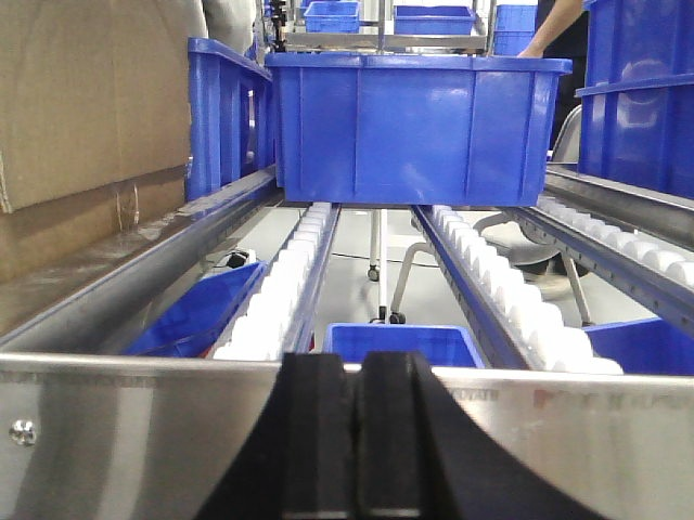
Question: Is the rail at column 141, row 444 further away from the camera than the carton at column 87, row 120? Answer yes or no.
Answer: No

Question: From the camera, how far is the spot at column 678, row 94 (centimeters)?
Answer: About 74.5 cm from the camera.

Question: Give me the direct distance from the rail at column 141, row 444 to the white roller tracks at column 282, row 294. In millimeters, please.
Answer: Around 152 mm.

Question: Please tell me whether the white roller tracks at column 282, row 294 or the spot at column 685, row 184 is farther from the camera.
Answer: The spot at column 685, row 184, by depth.

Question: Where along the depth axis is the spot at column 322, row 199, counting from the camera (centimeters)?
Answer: 69.4 cm from the camera.

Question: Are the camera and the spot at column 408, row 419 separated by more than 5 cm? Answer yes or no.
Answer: Yes

